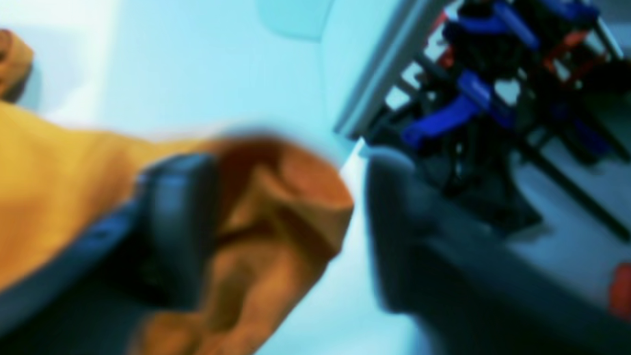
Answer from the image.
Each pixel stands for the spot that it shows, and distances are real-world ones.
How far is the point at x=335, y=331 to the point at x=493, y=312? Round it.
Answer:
roughly 19 cm
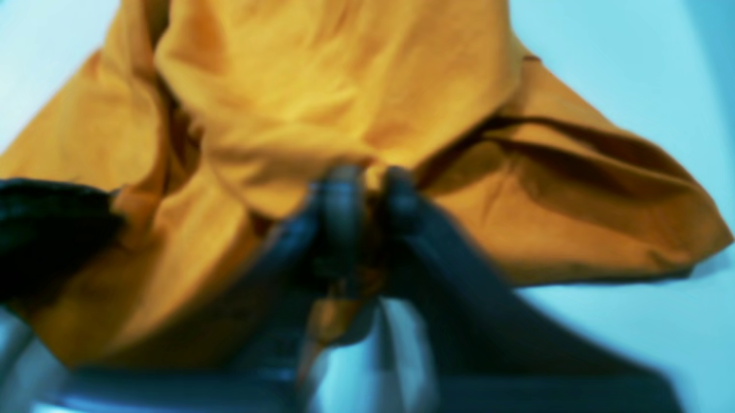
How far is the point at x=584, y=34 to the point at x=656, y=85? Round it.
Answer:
roughly 4 cm
